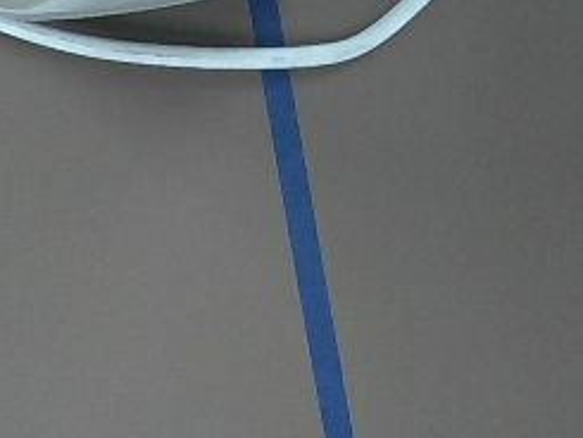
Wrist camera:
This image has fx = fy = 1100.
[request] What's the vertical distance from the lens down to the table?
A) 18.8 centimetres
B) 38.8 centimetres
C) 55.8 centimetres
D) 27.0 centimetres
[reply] B)
